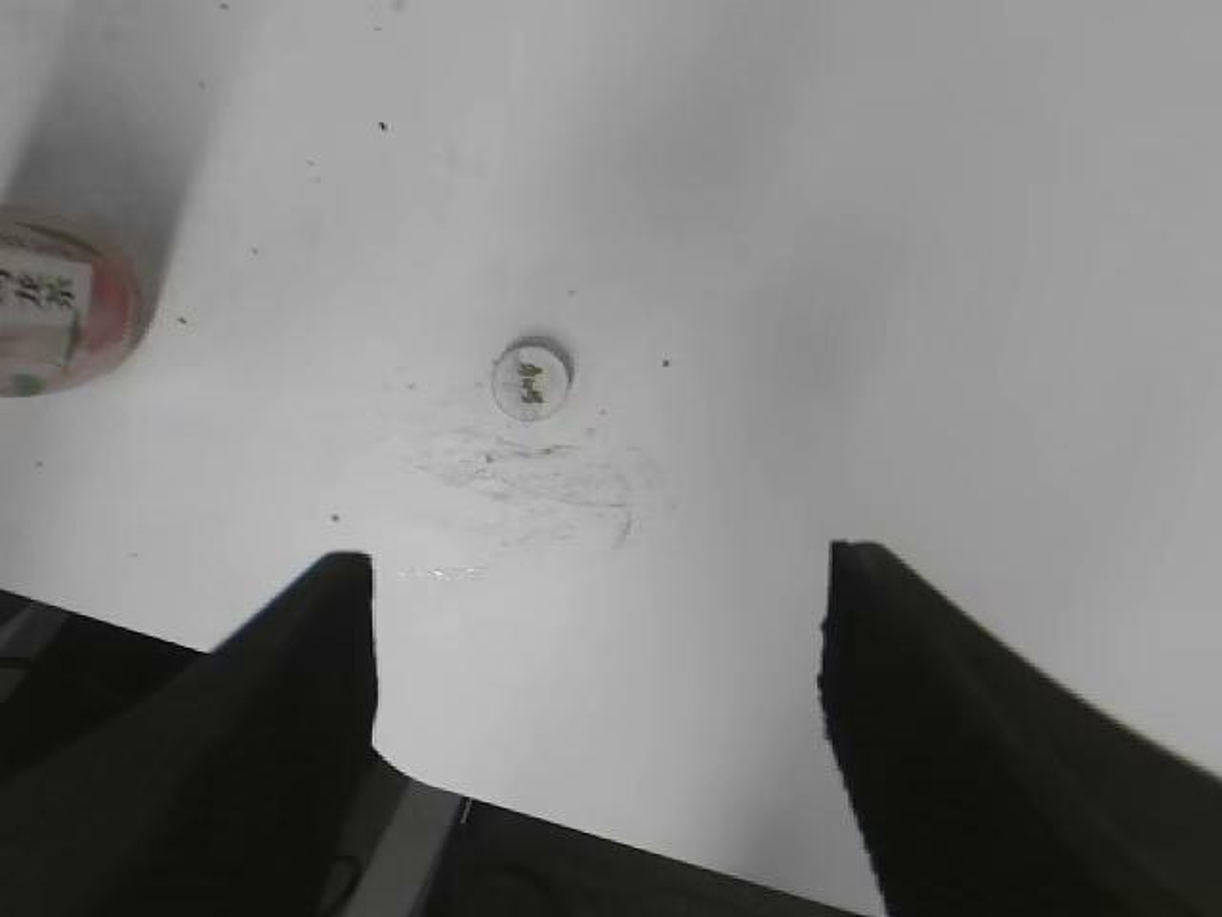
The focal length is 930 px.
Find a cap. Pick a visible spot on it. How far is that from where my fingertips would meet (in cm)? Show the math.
Where the fingertips would meet: at (606, 619), depth ≈ 12.1 cm
Cap: at (531, 377), depth ≈ 36.0 cm
Ahead = object depth - fingertip depth = 36.0 - 12.1 = 23.9 cm
Right of the fingertips ≈ -3.1 cm
Down from the fingertips ≈ -4.3 cm
Total distance = sqrt(ahead^2 + right^2 + down^2) = sqrt(23.9^2 + (-3.1)^2 + (-4.3)^2) = 24.5 cm
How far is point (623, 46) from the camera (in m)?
0.350
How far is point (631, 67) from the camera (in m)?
0.351
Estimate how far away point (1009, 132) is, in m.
0.359
